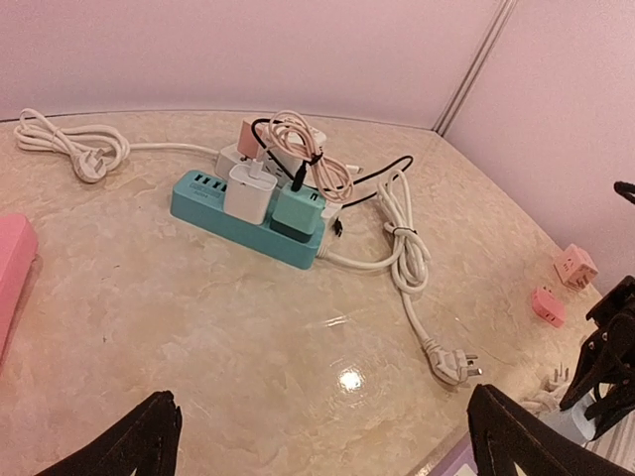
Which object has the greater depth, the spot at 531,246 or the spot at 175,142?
The spot at 531,246

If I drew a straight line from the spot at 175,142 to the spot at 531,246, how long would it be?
25.7 inches

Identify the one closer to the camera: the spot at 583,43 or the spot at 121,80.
The spot at 121,80

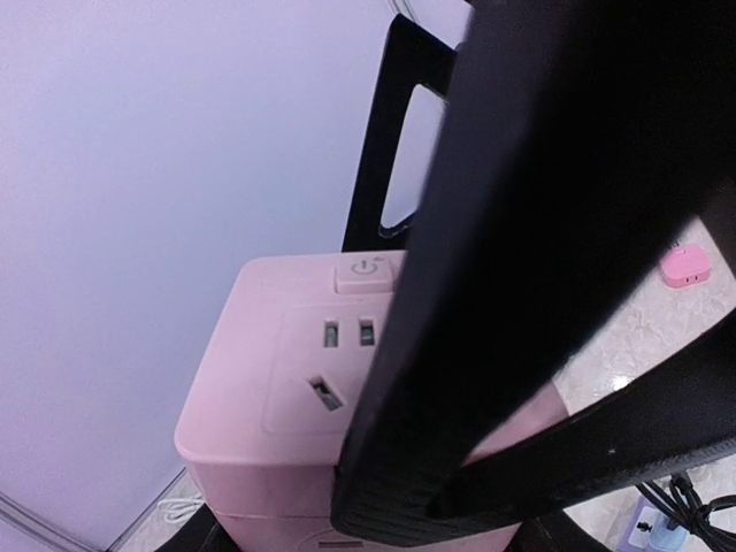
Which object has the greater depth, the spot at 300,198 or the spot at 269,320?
The spot at 300,198

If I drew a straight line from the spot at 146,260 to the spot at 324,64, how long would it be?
18.3 inches

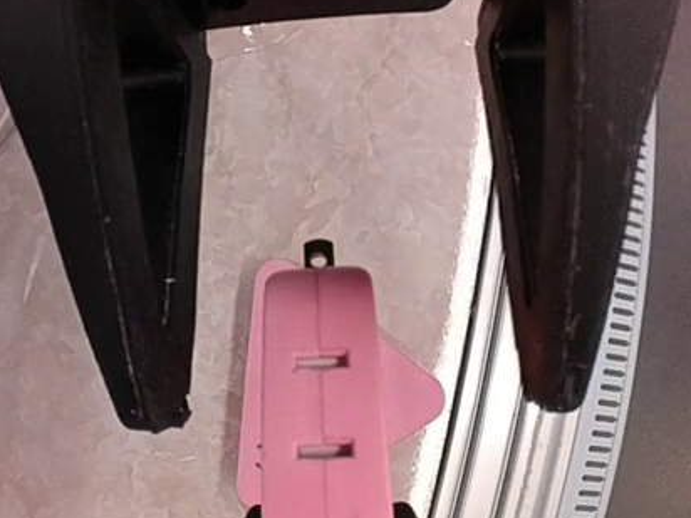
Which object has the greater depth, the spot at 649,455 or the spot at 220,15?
The spot at 649,455

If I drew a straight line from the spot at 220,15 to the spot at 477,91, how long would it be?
13.1 inches

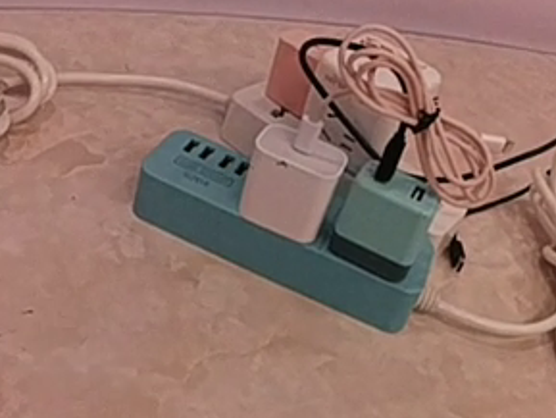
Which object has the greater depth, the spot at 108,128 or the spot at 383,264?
The spot at 108,128

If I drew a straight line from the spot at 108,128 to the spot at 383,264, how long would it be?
7.7 inches

